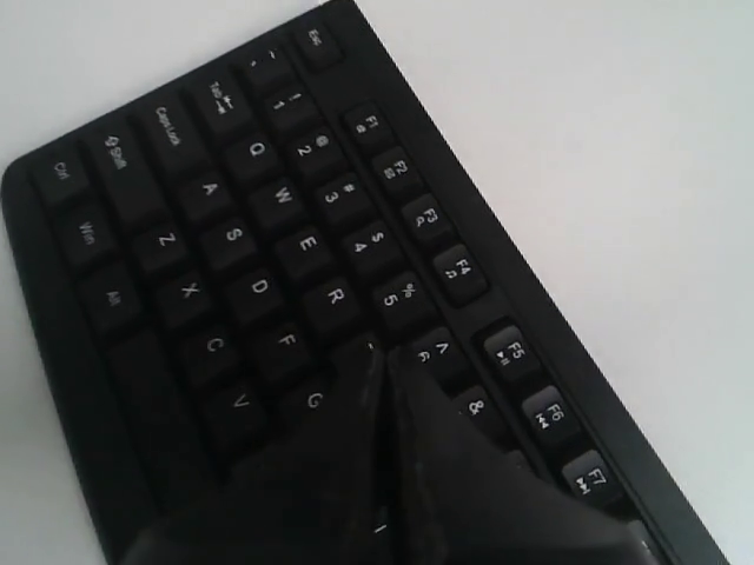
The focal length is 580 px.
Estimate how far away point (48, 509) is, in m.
0.177
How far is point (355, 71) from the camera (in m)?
0.198
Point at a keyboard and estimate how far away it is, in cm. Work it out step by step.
Pixel: (271, 217)
Endpoints: (89, 504), (535, 277)
Size in pixels = √((535 - 89)² + (504 - 277)²) = 500 px
Actual size ≈ 14.4 cm
Depth = focal length × actual size / size in pixels = 580 × 14.4 / 500 = 16.7 cm
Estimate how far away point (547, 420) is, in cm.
15.7
